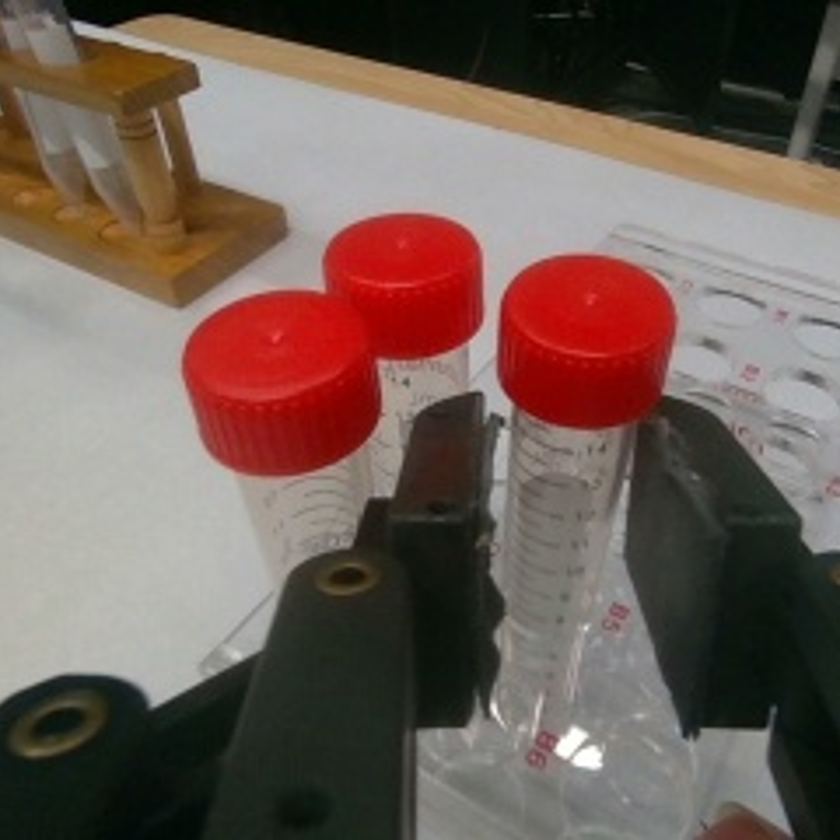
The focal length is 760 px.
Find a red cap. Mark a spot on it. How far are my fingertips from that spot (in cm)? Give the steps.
Where the fingertips would meet: pixel (546, 463), depth ≈ 11.2 cm
Red cap: pixel (278, 358), depth ≈ 8.2 cm
Forward = object depth - fingertip depth = 8.2 - 11.2 = -3.0 cm
Right of the fingertips ≈ -3.1 cm
Down from the fingertips ≈ -1.3 cm
Total distance = sqrt(forward^2 + right^2 + down^2) = sqrt((-3.0)^2 + (-3.1)^2 + (-1.3)^2) = 4.5 cm
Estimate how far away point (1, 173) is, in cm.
35.6
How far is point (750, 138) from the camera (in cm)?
185.3
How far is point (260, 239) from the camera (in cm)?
33.0
